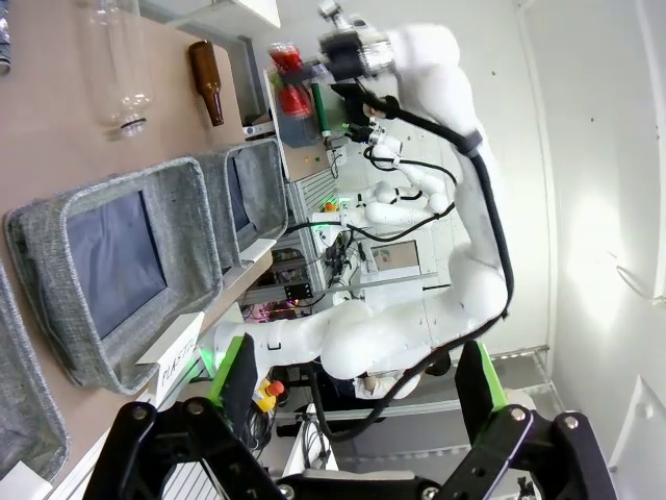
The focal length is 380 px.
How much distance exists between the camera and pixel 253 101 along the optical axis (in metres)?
3.145

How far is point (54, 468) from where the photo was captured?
0.233 meters

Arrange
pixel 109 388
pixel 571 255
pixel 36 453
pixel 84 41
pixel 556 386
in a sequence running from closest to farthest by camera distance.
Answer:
pixel 36 453 → pixel 109 388 → pixel 84 41 → pixel 571 255 → pixel 556 386

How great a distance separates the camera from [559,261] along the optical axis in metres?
2.977

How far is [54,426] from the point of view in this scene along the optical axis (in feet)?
0.836

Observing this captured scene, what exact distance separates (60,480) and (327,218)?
1849 millimetres

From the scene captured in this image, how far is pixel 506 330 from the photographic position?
343.4 centimetres

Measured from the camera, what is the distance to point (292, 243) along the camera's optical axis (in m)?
1.977

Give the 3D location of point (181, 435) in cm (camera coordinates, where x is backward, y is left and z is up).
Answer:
(-8.9, 4.1, -4.9)

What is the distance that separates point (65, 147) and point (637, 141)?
2.421 metres

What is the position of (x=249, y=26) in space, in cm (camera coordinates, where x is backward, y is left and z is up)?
(-288.5, 74.5, 204.0)

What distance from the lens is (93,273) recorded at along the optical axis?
0.419 m

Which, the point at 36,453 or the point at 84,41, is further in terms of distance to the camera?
the point at 84,41

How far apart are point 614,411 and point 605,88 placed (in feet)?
7.386

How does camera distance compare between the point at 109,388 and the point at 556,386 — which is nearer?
the point at 109,388

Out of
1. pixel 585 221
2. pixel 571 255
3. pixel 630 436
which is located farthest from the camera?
pixel 571 255

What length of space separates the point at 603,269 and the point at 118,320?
2.838 metres

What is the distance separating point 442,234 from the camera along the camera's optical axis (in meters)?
3.182

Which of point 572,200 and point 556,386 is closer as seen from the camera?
point 572,200

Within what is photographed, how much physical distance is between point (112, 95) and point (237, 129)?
44.7cm

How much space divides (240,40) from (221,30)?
37.0cm

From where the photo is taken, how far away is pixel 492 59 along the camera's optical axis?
2.710 m

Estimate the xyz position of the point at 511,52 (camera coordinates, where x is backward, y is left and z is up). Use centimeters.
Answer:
(-264.8, -152.6, 173.1)
